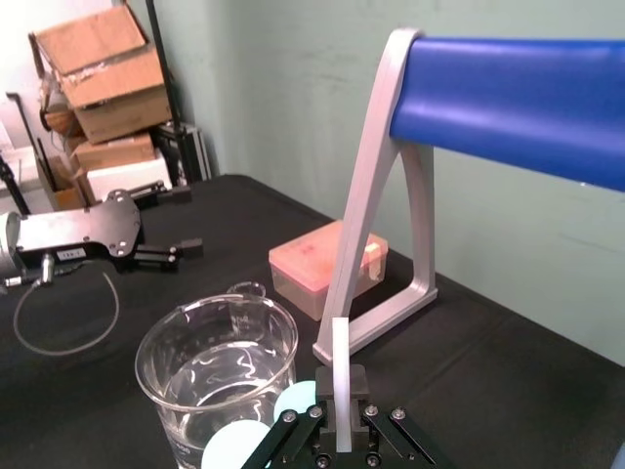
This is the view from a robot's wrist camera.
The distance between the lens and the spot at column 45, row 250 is 327 millimetres.
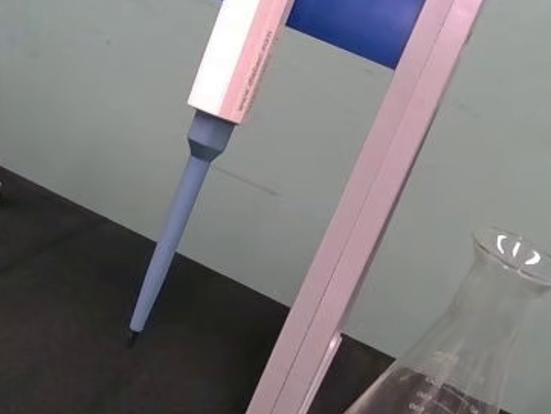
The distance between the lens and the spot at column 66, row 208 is 480 millimetres.
